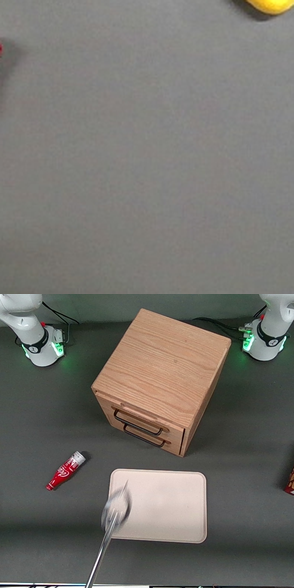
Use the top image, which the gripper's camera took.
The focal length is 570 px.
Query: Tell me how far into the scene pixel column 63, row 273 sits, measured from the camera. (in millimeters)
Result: That's 642 mm.
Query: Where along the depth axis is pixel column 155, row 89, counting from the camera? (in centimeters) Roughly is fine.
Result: About 62 cm.
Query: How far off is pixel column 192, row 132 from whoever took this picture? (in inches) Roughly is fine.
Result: Somewhere near 25 in.
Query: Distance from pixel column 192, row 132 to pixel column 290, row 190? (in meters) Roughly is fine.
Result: Approximately 0.13 m.
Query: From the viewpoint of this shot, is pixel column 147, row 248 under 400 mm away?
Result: No.
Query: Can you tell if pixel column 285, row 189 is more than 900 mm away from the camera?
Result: No.
